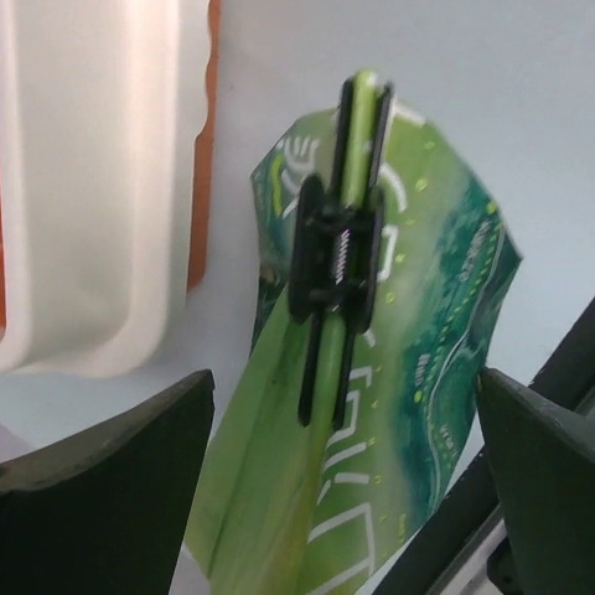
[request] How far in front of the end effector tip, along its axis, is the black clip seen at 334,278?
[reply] 1.5 centimetres
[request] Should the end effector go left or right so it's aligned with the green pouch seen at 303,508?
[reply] left
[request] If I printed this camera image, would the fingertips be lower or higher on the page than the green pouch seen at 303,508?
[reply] higher
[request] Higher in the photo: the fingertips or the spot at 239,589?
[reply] the fingertips
